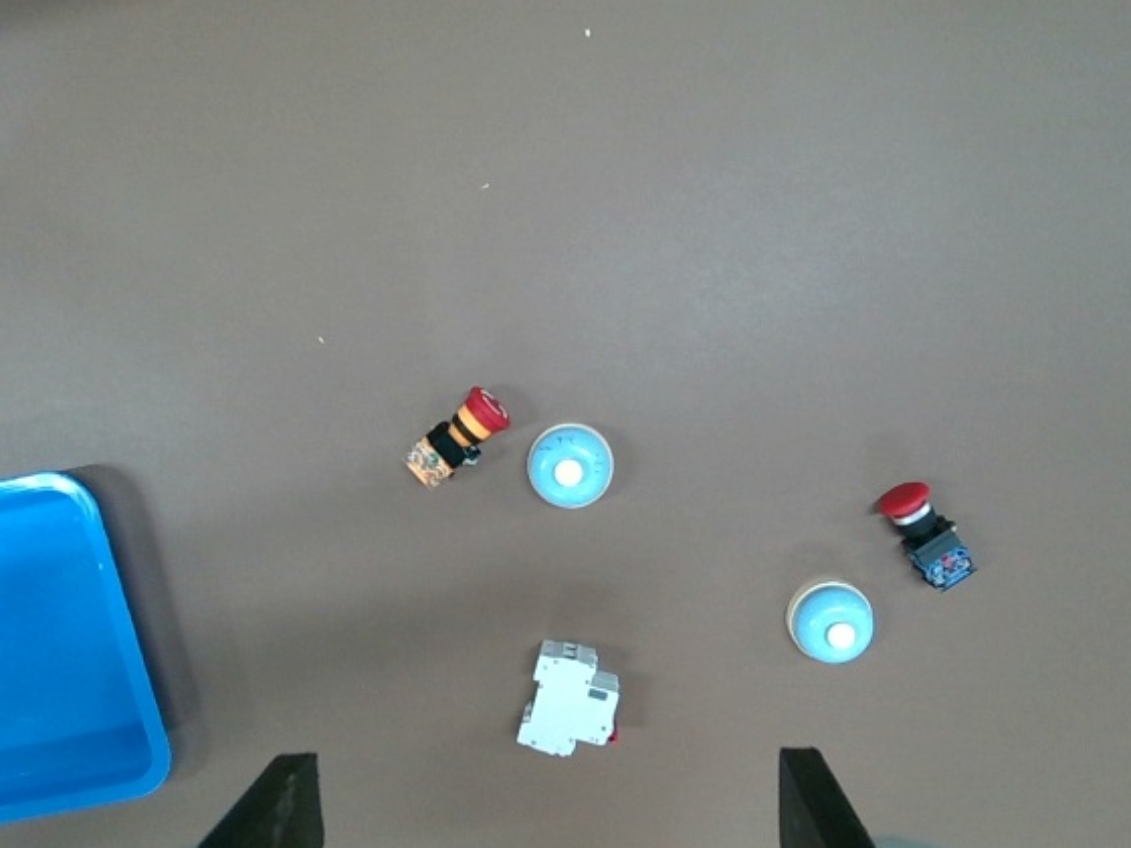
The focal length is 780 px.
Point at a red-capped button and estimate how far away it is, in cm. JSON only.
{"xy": [903, 499], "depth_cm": 56.7}
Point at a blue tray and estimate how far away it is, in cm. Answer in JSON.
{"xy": [55, 715], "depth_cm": 63.0}
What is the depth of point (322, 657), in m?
0.62
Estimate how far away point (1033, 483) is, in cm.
58.9
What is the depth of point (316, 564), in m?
0.61
